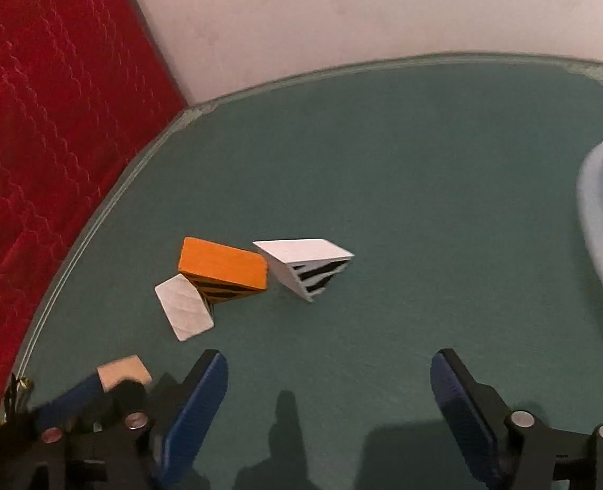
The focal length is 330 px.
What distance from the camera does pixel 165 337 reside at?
0.214 metres

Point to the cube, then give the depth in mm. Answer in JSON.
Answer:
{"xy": [125, 370], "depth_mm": 148}

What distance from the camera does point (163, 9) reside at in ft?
1.577

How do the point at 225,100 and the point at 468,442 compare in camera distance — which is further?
the point at 225,100

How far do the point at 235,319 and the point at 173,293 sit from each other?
0.046 metres

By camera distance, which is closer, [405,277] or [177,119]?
[405,277]

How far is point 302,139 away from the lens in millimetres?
326

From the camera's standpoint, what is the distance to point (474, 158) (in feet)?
0.740

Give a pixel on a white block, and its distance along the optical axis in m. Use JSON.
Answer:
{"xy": [185, 309], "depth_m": 0.204}

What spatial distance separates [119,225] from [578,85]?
1.935 feet

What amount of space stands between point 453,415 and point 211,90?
685 mm

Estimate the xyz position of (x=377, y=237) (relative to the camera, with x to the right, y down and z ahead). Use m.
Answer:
(0.049, -0.005, 0.207)

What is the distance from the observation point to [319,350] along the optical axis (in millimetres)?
168

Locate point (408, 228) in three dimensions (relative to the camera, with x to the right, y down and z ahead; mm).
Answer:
(69, -11, 203)

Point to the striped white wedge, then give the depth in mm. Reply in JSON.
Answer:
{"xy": [306, 266], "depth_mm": 183}

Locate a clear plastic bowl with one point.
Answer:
(596, 189)

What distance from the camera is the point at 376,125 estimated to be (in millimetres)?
300

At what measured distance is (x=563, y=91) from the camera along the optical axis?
0.254m

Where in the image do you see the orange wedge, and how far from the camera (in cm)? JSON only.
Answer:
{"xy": [224, 266], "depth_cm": 19.9}

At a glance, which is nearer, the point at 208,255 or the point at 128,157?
the point at 208,255

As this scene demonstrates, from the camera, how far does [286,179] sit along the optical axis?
0.286m

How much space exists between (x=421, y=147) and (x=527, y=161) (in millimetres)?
90
